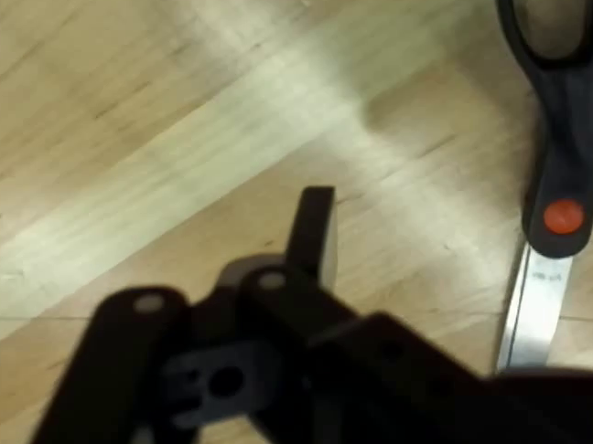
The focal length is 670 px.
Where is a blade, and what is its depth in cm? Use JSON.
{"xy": [540, 278], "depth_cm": 20.4}
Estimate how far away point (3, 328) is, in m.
0.243
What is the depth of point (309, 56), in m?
0.193
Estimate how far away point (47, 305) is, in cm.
23.7
